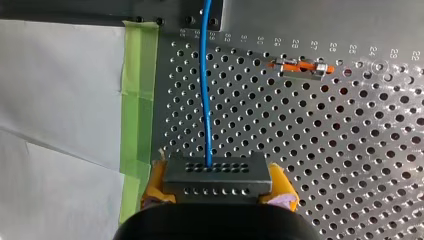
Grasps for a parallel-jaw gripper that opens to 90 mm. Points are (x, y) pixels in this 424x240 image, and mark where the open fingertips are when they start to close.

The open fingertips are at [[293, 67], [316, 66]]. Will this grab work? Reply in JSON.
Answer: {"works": false, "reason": "too_narrow"}

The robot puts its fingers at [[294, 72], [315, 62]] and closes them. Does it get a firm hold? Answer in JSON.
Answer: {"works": false, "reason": "too_narrow"}

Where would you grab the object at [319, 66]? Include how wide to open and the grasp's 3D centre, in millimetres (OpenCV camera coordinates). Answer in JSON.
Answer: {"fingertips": [[304, 82], [309, 51]], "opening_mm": 33, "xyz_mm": [105, -69, 338]}

